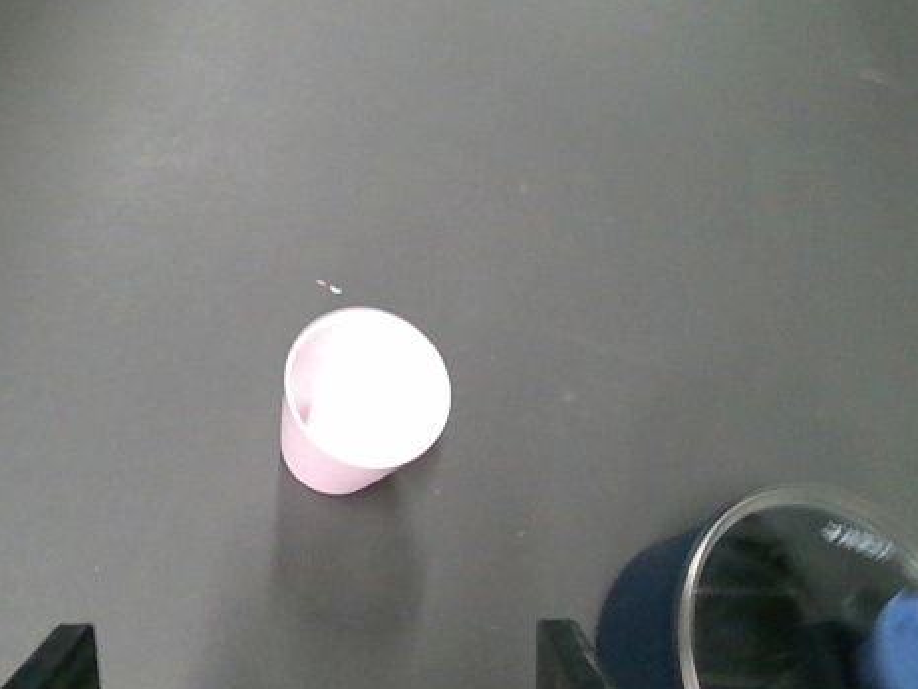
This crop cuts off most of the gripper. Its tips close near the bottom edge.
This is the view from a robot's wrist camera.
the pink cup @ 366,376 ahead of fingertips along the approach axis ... 22.3 centimeters
